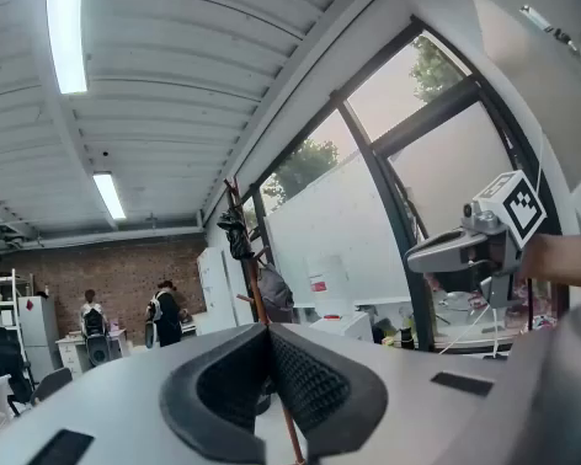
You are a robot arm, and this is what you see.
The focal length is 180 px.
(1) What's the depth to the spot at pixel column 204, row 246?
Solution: 13.1 feet
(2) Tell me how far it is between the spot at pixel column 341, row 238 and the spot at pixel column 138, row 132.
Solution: 7.6 feet
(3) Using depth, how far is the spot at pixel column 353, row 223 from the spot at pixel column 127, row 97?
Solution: 7.4 feet
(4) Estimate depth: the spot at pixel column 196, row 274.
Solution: 12.1 feet
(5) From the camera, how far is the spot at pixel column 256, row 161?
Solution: 7.4 feet
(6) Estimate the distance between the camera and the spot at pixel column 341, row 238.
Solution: 5.6 feet
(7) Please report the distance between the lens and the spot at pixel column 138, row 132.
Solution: 4.6 feet
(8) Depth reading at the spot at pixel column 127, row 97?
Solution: 3.3 feet
